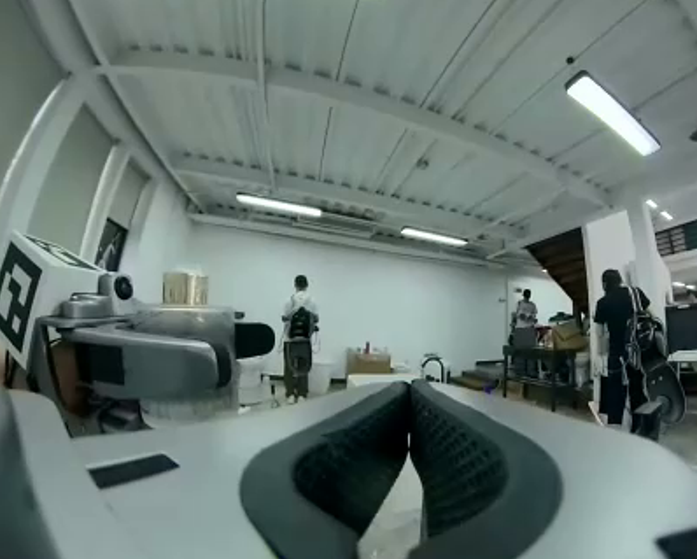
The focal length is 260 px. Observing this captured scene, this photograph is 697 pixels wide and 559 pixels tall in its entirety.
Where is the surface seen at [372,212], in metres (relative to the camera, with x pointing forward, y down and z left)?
(4.531, -1.163, -0.394)

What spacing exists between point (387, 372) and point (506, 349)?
2.124 meters

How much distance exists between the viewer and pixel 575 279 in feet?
13.314

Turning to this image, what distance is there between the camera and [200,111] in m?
2.519

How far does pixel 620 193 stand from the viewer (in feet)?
7.366

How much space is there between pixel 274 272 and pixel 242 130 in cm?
276.5

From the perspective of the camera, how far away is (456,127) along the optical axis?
2.074 metres

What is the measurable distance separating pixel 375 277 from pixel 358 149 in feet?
9.646

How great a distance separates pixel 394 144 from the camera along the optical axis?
8.720 ft

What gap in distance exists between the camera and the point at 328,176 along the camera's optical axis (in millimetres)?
3573

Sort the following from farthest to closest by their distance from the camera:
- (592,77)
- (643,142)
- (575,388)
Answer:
(575,388)
(643,142)
(592,77)

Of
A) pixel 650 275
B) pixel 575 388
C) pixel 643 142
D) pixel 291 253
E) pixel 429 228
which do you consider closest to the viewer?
pixel 643 142

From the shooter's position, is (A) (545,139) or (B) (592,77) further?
(A) (545,139)

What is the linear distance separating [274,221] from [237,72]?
3299 millimetres

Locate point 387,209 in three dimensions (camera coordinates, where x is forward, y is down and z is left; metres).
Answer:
(3.851, -1.053, -0.574)

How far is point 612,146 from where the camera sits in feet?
5.574

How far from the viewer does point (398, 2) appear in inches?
45.08

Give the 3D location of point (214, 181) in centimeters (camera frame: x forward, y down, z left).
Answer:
(399.9, -149.5, 219.5)

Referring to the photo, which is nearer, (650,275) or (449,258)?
(650,275)

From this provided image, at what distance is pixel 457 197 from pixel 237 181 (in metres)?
3.198

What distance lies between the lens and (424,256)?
531.6 cm

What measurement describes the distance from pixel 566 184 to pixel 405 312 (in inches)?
150.84
